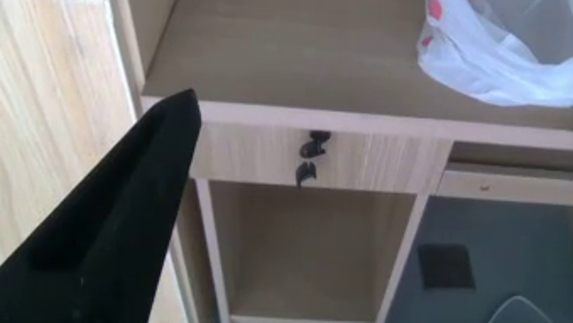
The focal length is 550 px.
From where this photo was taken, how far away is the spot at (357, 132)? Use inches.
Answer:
Maybe 20.6 in.
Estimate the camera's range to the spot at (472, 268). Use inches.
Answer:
42.7 in from the camera.
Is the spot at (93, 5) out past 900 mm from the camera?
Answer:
no
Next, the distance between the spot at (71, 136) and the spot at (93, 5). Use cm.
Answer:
That's roughly 16.1 cm.
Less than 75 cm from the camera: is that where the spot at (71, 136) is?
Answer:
yes
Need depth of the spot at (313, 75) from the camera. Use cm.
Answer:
The depth is 53.9 cm.
